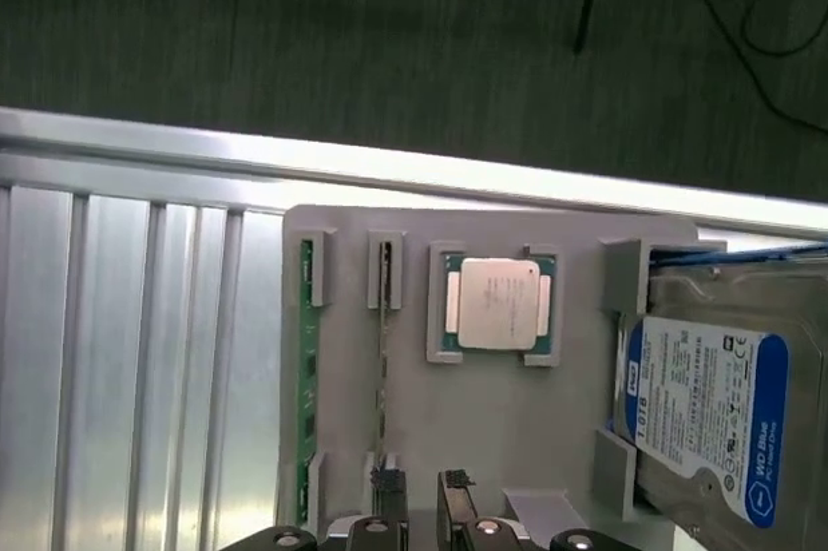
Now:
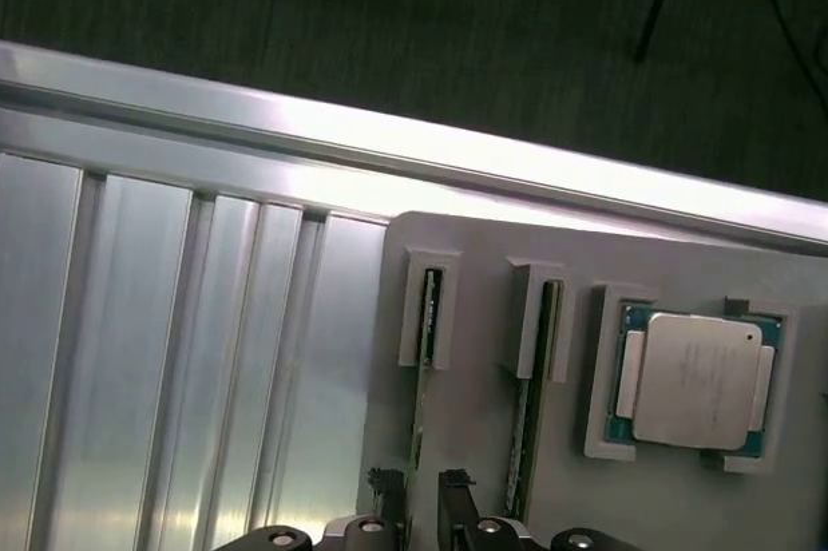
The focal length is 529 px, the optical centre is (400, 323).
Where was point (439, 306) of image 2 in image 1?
[313, 266]
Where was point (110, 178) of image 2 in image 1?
[91, 198]
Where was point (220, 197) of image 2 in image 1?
[168, 204]
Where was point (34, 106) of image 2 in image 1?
[35, 152]
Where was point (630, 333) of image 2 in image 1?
[450, 274]
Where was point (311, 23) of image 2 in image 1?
[272, 38]
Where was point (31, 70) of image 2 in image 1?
[32, 127]
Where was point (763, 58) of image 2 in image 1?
[694, 37]
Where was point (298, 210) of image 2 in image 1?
[224, 209]
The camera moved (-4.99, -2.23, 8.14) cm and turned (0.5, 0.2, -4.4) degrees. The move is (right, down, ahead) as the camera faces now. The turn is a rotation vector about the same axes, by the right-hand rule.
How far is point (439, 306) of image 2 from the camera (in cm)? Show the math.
Match in image 1: (313, 266)
Lens distortion: small
With the camera's turn undone = (313, 266) rotated by (-0.5, -0.2, 4.4) degrees = (316, 264)
Shift in x = 316 - 439 = -123 px
Pixels from centre = 316 - 400 = -84 px
Depth = (focal length × move right - pixels from centre × move ahead) / shift = (529 × (-4.99) - (-84) × 8.14) / (-123) = (-2639.71 - (-683.76)) / (-123) = -1955.95 / (-123) = 15.9 cm
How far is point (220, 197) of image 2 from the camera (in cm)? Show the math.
Match in image 1: (168, 204)
Lens distortion: small
With the camera's turn undone = (168, 204) rotated by (-0.5, -0.2, 4.4) degrees = (176, 191)
Shift in x = 176 - 220 = -44 px
Pixels from centre = 176 - 400 = -224 px
Depth = (focal length × move right - pixels from centre × move ahead) / shift = (529 × (-4.99) - (-224) × 8.14) / (-44) = (-2639.71 - (-1823.36)) / (-44) = -816.35 / (-44) = 18.6 cm
